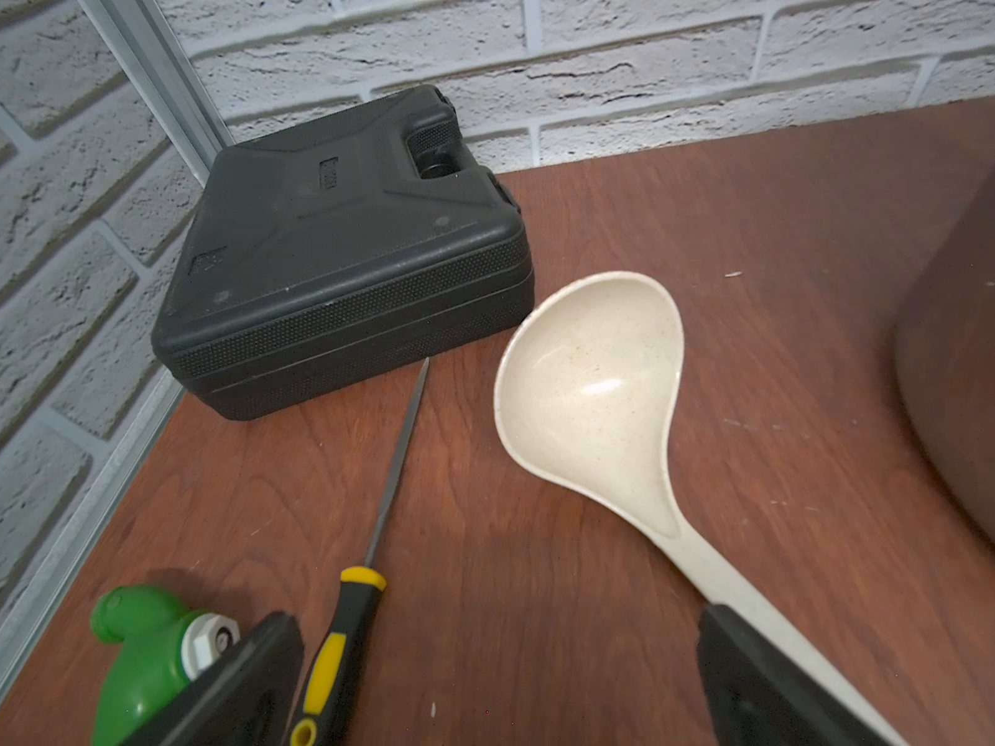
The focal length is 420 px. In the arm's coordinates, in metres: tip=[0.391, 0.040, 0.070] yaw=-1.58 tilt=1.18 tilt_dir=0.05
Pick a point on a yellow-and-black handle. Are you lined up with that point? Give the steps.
Yellow-and-black handle: pixel (331, 685)
Spot straight below the gripper: (531, 672)
Error right in the picture: about -0.067 m
Error up in the picture: about -0.004 m
Picture right, in the arm's axes = (cos(yaw), sin(yaw)) = (cos(-1.58), sin(-1.58)) = (-0.009, -1.000)
Picture up, in the arm's axes = (-sin(yaw), cos(yaw)) = (1.000, -0.009)
Move = error right * picture right + error up * picture up = -0.067 * (-0.009, -1.000) + (-0.004) * (1.000, -0.009) = (-0.003, 0.067) m
Goal = tip + move = (0.391, 0.040) + (-0.003, 0.067) = (0.388, 0.107) m
Distance to move = sqrt((-0.003)^2 + 0.067^2) = 0.067 m
Lined up (within 0.02 m)? 0.067 >= 0.02, so no
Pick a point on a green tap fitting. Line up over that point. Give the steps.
Green tap fitting: pixel (173, 638)
Spot straight below the gripper: (531, 672)
Error right in the picture: about -0.127 m
Error up in the picture: about 0.010 m
Picture right, in the arm's axes = (cos(yaw), sin(yaw)) = (cos(-1.58), sin(-1.58)) = (-0.009, -1.000)
Picture up, in the arm's axes = (-sin(yaw), cos(yaw)) = (1.000, -0.009)
Move = error right * picture right + error up * picture up = -0.127 * (-0.009, -1.000) + 0.010 * (1.000, -0.009) = (0.011, 0.127) m
Goal = tip + move = (0.391, 0.040) + (0.011, 0.127) = (0.402, 0.167) m
Distance to move = sqrt(0.011^2 + 0.127^2) = 0.127 m
Already lined up (within 0.02 m)? 0.127 >= 0.02, so no
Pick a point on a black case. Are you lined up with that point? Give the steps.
Black case: pixel (356, 260)
Spot straight below the gripper: (531, 672)
Error right in the picture: about -0.071 m
Error up in the picture: about 0.151 m
Picture right, in the arm's axes = (cos(yaw), sin(yaw)) = (cos(-1.58), sin(-1.58)) = (-0.009, -1.000)
Picture up, in the arm's axes = (-sin(yaw), cos(yaw)) = (1.000, -0.009)
Move = error right * picture right + error up * picture up = -0.071 * (-0.009, -1.000) + 0.151 * (1.000, -0.009) = (0.152, 0.070) m
Goal = tip + move = (0.391, 0.040) + (0.152, 0.070) = (0.543, 0.110) m
Distance to move = sqrt(0.152^2 + 0.070^2) = 0.167 m
Lined up (within 0.02 m)? 0.167 >= 0.02, so no
